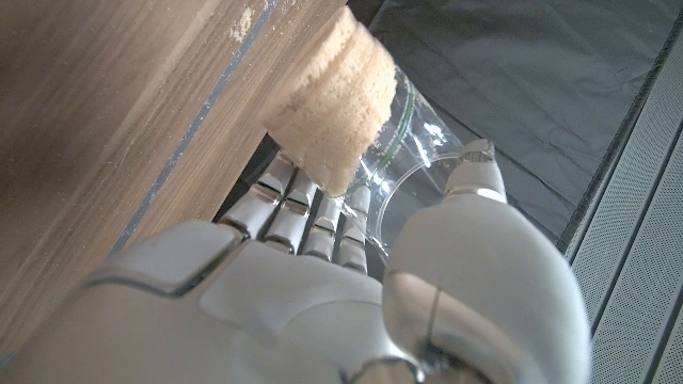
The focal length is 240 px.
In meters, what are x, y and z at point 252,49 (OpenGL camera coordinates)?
(-0.118, 0.177, -0.300)

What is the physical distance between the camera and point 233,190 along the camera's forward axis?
558 mm

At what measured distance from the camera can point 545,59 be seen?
656 millimetres

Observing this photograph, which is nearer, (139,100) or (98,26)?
(98,26)

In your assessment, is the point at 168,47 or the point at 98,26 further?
the point at 168,47

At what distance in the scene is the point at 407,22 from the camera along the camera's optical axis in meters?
0.60

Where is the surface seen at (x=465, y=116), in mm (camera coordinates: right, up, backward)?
(320, 206, -632)

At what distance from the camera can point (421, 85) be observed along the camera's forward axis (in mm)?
612

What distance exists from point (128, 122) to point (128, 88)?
28mm

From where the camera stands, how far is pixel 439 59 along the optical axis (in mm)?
616

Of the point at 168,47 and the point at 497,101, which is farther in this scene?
the point at 497,101

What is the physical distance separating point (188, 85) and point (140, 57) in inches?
2.40

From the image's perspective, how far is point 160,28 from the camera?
17.3 centimetres

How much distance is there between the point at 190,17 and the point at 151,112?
8.1 centimetres

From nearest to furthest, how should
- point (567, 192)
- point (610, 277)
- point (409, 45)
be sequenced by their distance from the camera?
point (409, 45) < point (567, 192) < point (610, 277)

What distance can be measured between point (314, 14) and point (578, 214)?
85.9 centimetres

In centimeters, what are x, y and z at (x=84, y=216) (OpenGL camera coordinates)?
(-22.0, -1.2, -20.0)

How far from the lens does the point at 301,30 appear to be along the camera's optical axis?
0.42 m

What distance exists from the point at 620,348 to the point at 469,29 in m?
1.48

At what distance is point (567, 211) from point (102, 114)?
96.9 cm

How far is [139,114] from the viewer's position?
0.643 ft

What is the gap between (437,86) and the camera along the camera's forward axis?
618 millimetres

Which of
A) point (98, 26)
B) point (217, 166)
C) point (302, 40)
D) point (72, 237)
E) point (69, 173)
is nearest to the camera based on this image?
point (98, 26)
